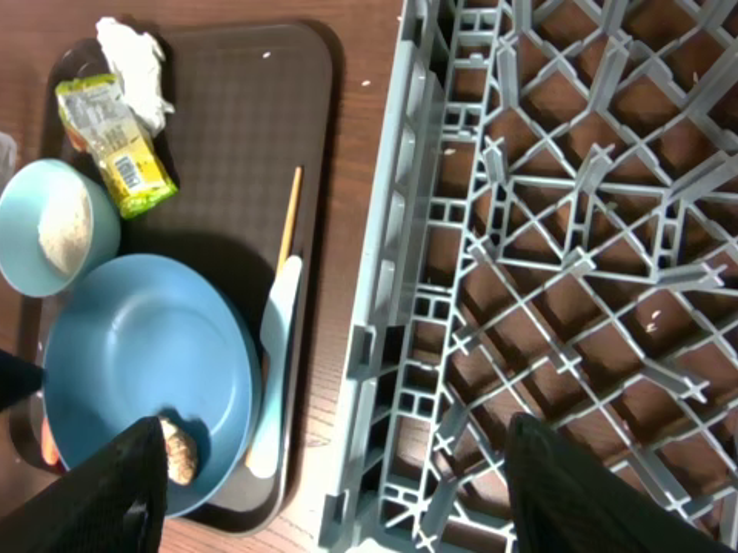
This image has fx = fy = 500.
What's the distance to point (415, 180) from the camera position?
31.7 centimeters
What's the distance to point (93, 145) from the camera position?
41.3 centimeters
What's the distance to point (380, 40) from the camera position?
38.3 centimeters
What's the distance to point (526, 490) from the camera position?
9.4 centimeters
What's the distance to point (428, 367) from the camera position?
34.7 centimeters
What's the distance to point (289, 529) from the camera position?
38.2 centimeters
